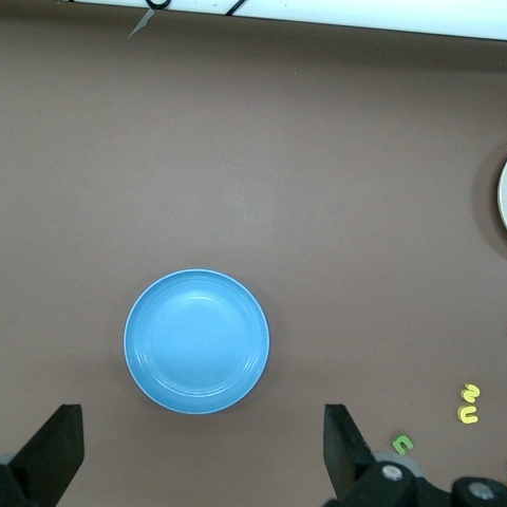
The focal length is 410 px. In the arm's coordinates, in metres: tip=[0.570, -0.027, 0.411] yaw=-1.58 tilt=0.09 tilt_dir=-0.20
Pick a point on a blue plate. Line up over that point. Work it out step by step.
Blue plate: at (194, 341)
Spot straight below the gripper: (219, 303)
Offset right in the image: about -0.035 m
Offset up in the image: about -0.052 m
Image right, in the arm's axes = (cos(yaw), sin(yaw)) = (cos(-1.58), sin(-1.58)) = (-0.009, -1.000)
Image up, in the arm's axes = (-sin(yaw), cos(yaw)) = (1.000, -0.009)
Move = offset right * image right + offset up * image up = -0.035 * (-0.009, -1.000) + (-0.052) * (1.000, -0.009) = (-0.052, 0.035) m
Target = tip + move = (0.570, -0.027) + (-0.052, 0.035) = (0.518, 0.008) m
Length of the move = sqrt((-0.052)^2 + 0.035^2) = 0.063 m
Already lined up (within 0.02 m)? 0.063 >= 0.02, so no
